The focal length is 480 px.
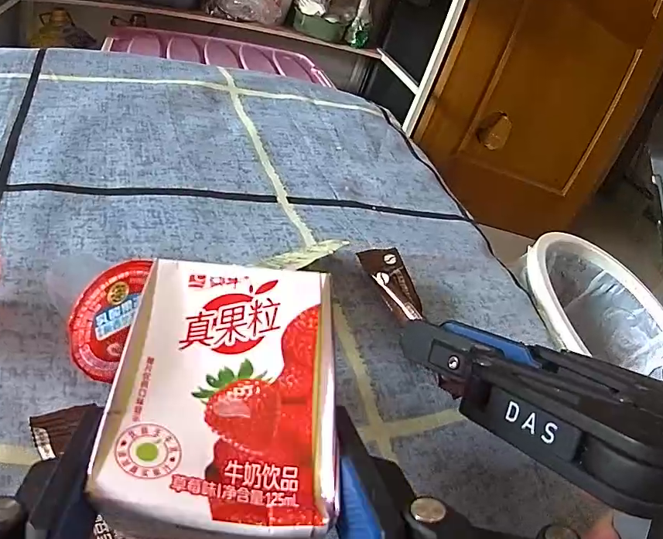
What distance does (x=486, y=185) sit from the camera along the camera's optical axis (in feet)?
4.815

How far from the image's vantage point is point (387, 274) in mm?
244

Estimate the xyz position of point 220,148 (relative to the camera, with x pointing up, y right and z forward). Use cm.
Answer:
(8.4, -7.4, 31.5)

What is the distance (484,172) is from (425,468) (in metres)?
1.375

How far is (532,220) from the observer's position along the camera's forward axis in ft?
5.288

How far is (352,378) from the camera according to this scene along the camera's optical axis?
209mm

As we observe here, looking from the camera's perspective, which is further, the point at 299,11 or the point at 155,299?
the point at 299,11

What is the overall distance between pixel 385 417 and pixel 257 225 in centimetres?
12.5

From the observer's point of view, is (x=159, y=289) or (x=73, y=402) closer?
(x=159, y=289)

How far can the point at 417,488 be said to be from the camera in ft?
0.587

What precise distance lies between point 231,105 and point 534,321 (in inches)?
11.10

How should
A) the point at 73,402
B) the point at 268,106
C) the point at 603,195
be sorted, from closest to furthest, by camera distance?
the point at 73,402
the point at 268,106
the point at 603,195

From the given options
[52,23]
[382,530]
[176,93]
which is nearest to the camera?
[382,530]

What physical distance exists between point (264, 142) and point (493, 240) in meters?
1.342

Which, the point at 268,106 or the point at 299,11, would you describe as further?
the point at 299,11

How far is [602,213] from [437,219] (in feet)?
8.309

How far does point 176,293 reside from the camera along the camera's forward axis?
11.7 cm

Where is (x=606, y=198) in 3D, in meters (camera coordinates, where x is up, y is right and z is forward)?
(0.457, 1.789, 2.661)

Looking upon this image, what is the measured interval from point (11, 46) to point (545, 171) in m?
1.648

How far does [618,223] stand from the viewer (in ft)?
7.992

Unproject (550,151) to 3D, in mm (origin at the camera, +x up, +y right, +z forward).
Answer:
(383, 743, 1431)

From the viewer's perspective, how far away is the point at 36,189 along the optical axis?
0.219m

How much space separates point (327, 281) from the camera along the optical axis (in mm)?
128
